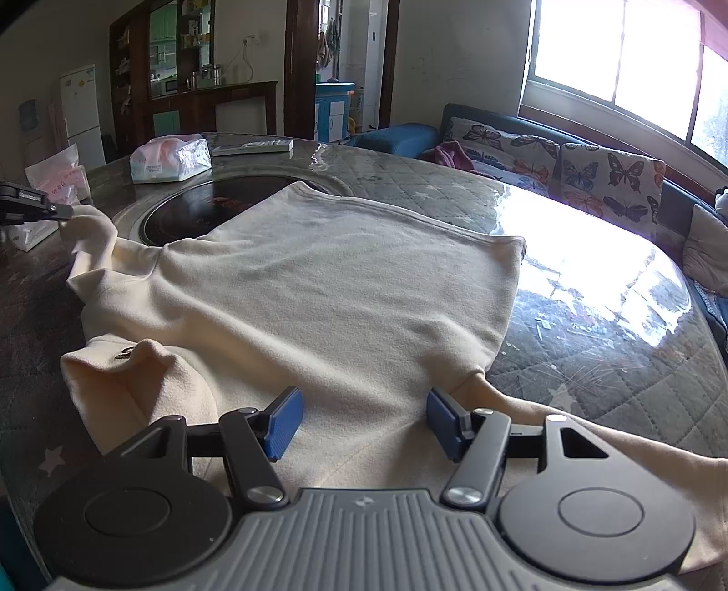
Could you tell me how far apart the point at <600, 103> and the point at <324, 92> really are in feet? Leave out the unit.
7.7
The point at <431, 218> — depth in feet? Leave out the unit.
1.1
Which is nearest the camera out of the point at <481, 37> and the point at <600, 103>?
point at <481, 37>
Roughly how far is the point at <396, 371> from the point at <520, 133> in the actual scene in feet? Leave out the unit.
6.1
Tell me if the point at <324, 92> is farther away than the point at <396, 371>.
Yes
